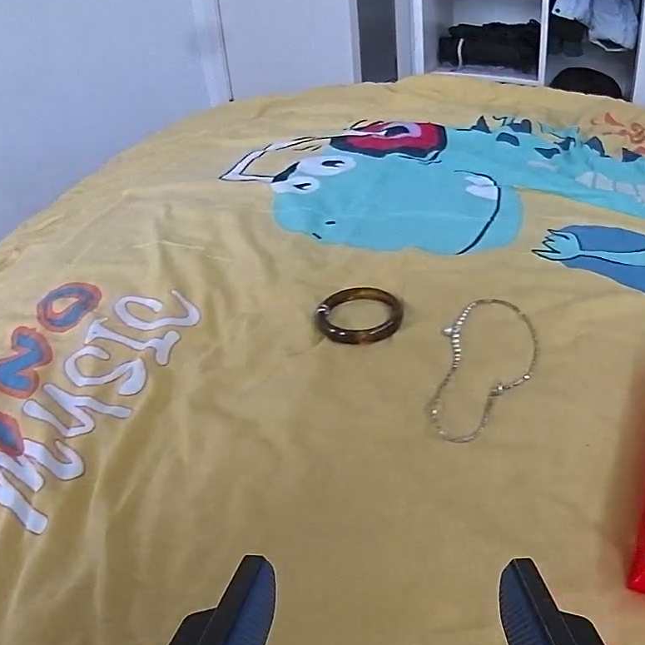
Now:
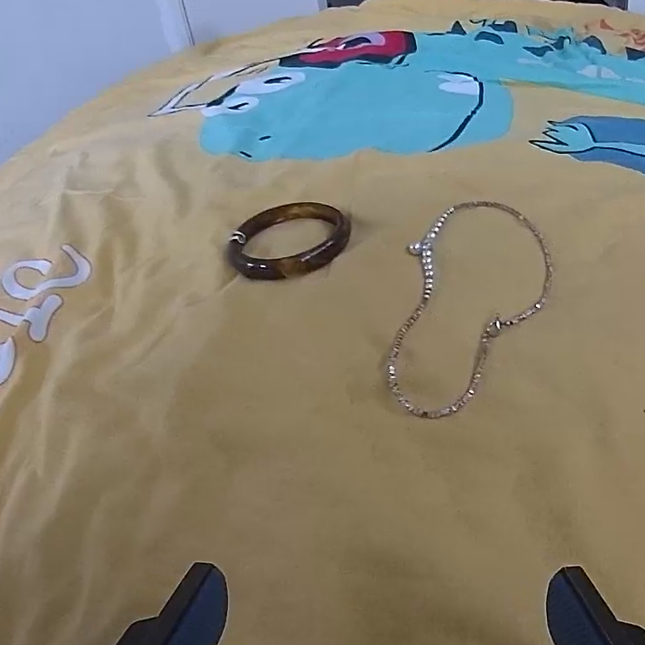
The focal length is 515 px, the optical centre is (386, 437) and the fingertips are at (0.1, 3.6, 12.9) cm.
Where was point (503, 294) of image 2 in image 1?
[504, 367]
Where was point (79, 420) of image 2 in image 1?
[213, 427]
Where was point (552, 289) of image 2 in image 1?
[536, 365]
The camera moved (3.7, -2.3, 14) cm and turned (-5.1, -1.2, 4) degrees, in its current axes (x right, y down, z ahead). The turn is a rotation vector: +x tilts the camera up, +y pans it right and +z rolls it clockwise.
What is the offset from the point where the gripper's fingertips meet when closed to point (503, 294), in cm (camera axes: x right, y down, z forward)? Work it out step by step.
Same point in image 1: (504, 367)
Lens distortion: too large to triangulate
Depth: about 25.5 cm
Right of the camera: about 6.1 cm
Down from the camera: about -7.4 cm
From the fingertips = (right, down, depth) - fingertips = (6.1, -7.4, 25.5) - (0.1, 3.6, 12.9) = (6.0, -11.0, 12.6) cm
If I closed now, would that point be between the fingertips? no
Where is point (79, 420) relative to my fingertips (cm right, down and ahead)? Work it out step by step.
Same point in image 1: (213, 427)
Lens distortion: too large to triangulate
Depth: about 23.5 cm
Right of the camera: about -16.1 cm
Down from the camera: about -0.9 cm
From the fingertips = (right, down, depth) - fingertips = (-16.1, -0.9, 23.5) - (0.1, 3.6, 12.9) = (-16.2, -4.5, 10.6) cm
If I closed now, would that point be between the fingertips? no
